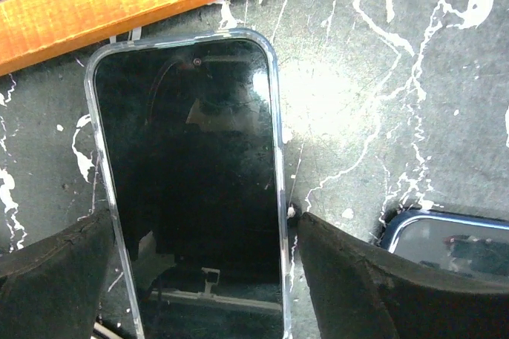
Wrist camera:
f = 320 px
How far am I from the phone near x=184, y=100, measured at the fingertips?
Around 0.055 m to the phone near x=184, y=100.
